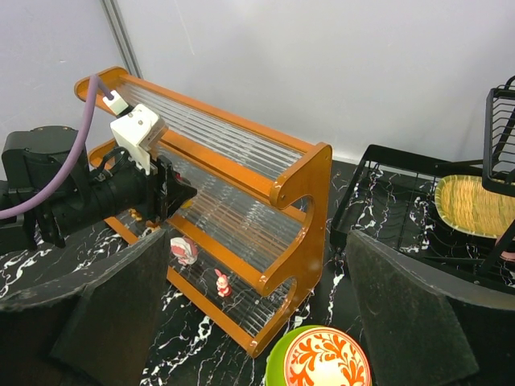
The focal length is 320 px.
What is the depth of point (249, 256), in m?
0.46
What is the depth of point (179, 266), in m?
0.63
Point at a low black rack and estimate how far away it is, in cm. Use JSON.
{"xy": [386, 193], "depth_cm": 73.0}
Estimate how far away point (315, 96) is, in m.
0.77
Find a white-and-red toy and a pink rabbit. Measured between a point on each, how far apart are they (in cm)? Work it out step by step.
White-and-red toy: at (184, 252), depth ≈ 57.5 cm
Pink rabbit: at (218, 281), depth ≈ 53.6 cm
Offset across the image ≈ 8.0 cm
Depth offset = 57.5 - 53.6 = 3.9 cm
Total distance = √(offset across the image² + depth offset²) = √(8.0² + 3.9²) = 8.9 cm
